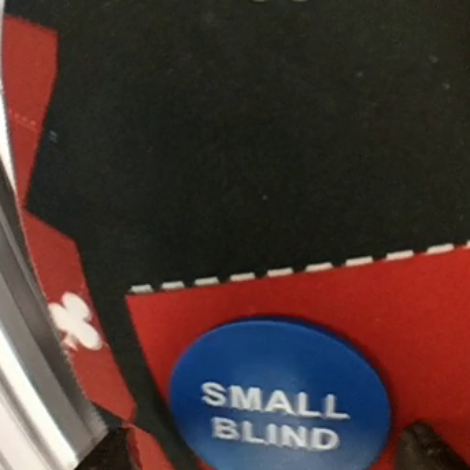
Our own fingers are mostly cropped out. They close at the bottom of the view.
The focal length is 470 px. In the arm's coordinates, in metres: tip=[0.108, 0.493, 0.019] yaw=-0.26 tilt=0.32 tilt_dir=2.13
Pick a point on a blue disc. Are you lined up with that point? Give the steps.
Blue disc: pixel (278, 404)
Where the gripper would land: (269, 444)
Offset right in the image ≈ 0.002 m
Offset up in the image ≈ 0.012 m
Image right, in the arm's axes = (cos(yaw), sin(yaw)) = (cos(-0.26), sin(-0.26)) = (0.966, -0.257)
Image up, in the arm's axes = (-sin(yaw), cos(yaw)) = (0.257, 0.966)
Move = offset right · image right + offset up · image up = 0.002 · (0.966, -0.257) + 0.012 · (0.257, 0.966) = (0.005, 0.011) m
New position = tip + move = (0.108, 0.493) + (0.005, 0.011) = (0.113, 0.504) m
Length of the move = √(0.005² + 0.011²) = 0.012 m
Lined up (within 0.02 m)? 0.012 < 0.02, so yes
